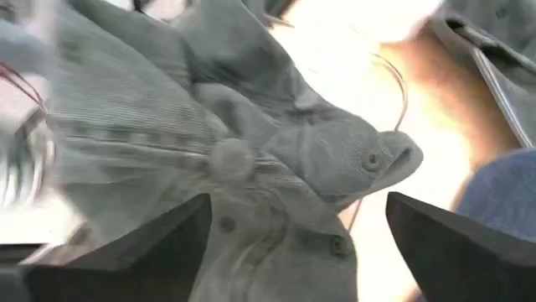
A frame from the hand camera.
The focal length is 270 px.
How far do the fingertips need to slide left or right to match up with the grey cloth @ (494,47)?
Right 19.1cm
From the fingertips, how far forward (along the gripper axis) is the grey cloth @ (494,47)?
16.4cm
